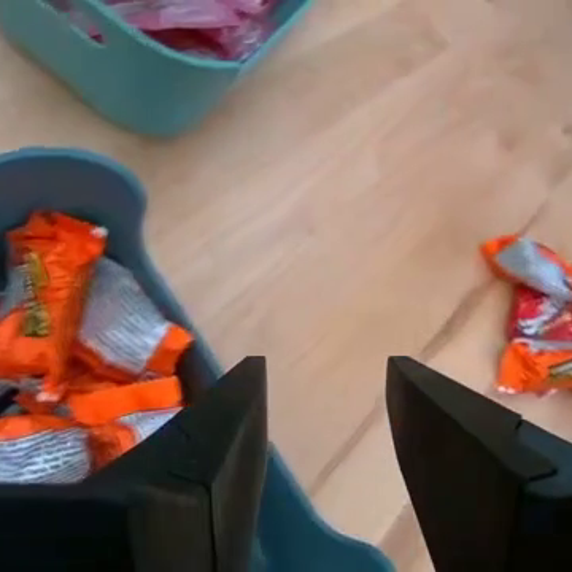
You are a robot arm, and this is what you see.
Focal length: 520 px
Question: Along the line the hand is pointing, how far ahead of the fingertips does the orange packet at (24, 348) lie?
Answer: 6.3 centimetres

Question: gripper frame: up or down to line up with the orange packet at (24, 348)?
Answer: down

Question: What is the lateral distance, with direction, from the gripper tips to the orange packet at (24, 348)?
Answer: 9.8 centimetres to the left

